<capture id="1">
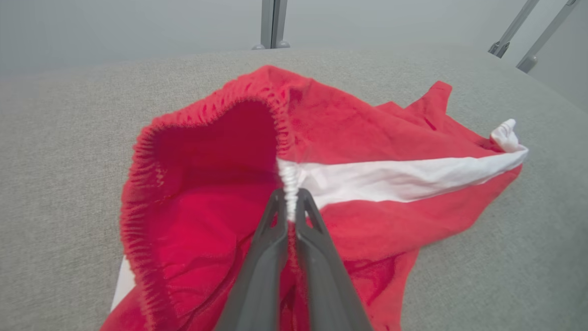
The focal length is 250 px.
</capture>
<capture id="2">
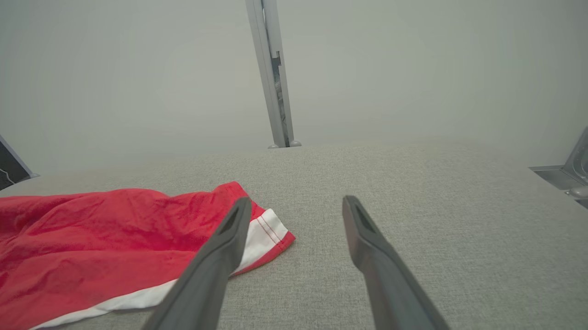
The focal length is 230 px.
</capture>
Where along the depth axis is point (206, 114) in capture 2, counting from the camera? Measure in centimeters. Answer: 69.9
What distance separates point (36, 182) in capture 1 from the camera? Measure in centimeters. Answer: 17.0
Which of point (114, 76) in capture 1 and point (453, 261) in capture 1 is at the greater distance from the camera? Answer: point (114, 76) in capture 1
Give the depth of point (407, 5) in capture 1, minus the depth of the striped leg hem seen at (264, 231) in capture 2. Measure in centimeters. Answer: 52.4
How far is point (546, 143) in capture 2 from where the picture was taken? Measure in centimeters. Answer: 69.8
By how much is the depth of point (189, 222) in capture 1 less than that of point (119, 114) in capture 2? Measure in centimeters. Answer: 58.1
